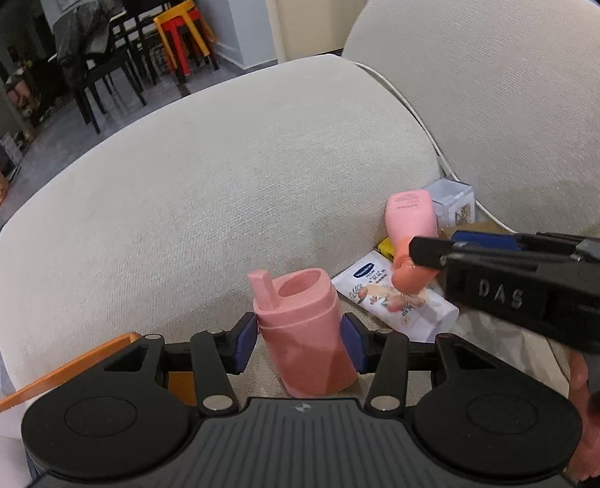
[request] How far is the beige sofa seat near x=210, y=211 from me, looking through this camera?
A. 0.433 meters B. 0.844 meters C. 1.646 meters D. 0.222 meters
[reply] D
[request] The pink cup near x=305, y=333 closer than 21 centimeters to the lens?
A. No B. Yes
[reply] B
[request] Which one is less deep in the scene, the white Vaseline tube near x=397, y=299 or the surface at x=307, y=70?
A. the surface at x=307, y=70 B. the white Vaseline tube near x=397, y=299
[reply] B
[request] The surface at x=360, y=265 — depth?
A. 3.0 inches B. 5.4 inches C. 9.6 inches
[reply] C
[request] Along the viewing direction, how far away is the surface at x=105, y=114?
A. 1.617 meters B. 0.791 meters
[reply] A
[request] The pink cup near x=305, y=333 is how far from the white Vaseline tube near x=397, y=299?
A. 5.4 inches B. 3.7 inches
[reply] B
